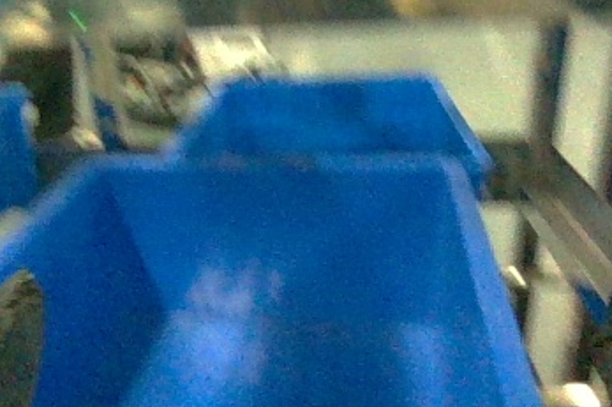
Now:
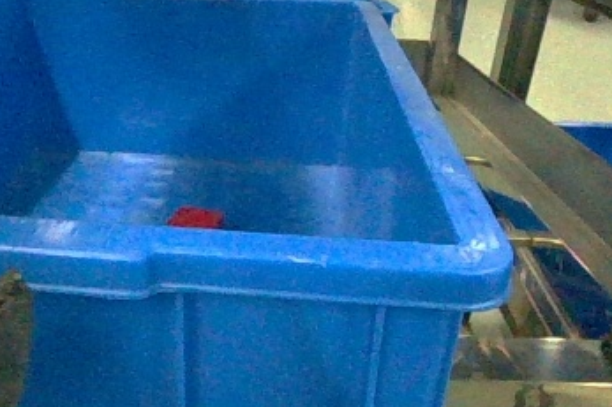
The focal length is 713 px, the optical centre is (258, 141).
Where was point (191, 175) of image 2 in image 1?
[280, 348]
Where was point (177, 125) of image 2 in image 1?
[264, 290]
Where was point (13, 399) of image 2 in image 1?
on the gripper
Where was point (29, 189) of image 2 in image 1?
[121, 370]
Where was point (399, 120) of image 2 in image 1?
out of view
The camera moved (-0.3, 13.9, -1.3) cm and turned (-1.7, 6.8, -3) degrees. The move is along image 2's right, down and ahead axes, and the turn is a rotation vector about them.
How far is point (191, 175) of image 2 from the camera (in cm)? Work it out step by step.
In image 1: (280, 348)
Lens distortion: small
Without the rotation = (280, 348) rotated by (1.7, -6.8, 3) degrees = (185, 325)
Parallax in y = 325 − 175 = 150 px
Pixels from centre = 325 − 141 = 184 px
Depth = (focal length × move down − pixels from centre × move ahead) ÷ parallax = (713 × 13.9 − 184 × (-1.3)) ÷ 150 = (9910.7 − (-239.2)) ÷ 150 = 10149.9 ÷ 150 = 67.7 cm
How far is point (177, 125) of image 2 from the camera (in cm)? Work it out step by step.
In image 1: (264, 290)
Lens distortion: small
Without the rotation = (264, 290) rotated by (1.7, -6.8, 3) degrees = (172, 267)
Parallax in y = 267 − 125 = 142 px
Pixels from centre = 267 − 141 = 126 px
Depth = (focal length × move down − pixels from centre × move ahead) ÷ parallax = (713 × 13.9 − 126 × (-1.3)) ÷ 142 = (9910.7 − (-163.8)) ÷ 142 = 10074.5 ÷ 142 = 70.9 cm
